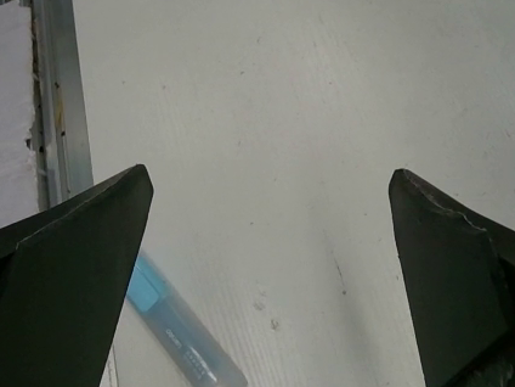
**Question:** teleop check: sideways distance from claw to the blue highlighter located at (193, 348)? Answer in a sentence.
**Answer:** The off-center distance of the blue highlighter located at (193, 348) from the gripper centerline is 5.3 cm to the left.

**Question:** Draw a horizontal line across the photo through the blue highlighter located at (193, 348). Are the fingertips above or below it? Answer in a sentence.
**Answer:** In the photo, the fingertips are above the blue highlighter located at (193, 348).

